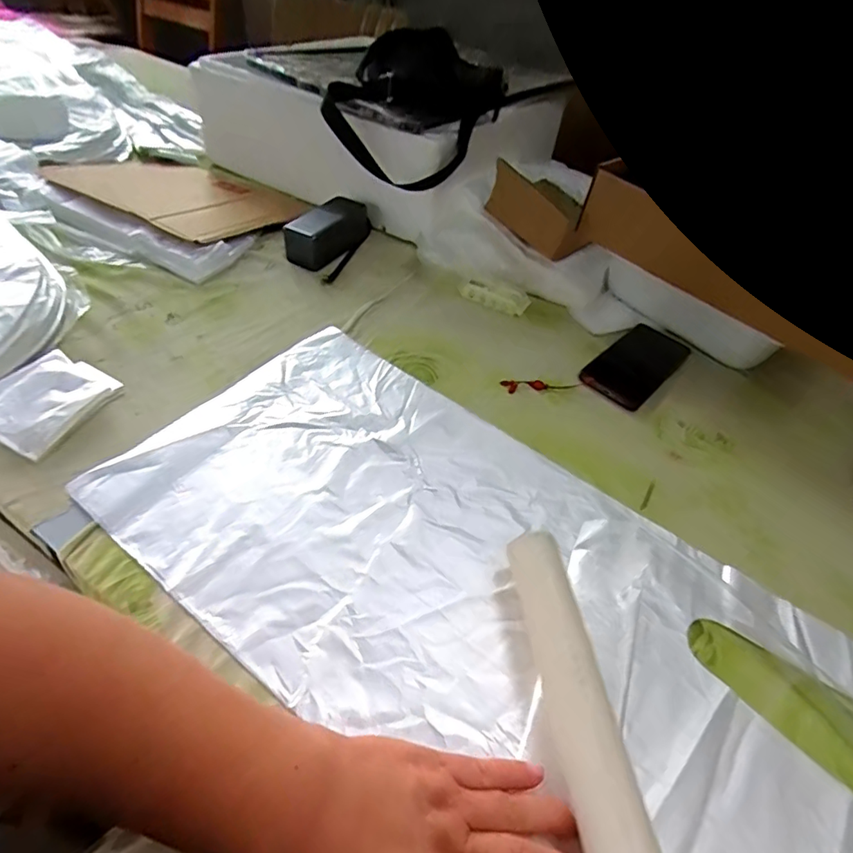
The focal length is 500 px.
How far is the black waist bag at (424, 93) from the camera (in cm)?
68.1
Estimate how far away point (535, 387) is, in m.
0.571
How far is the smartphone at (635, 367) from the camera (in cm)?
61.2
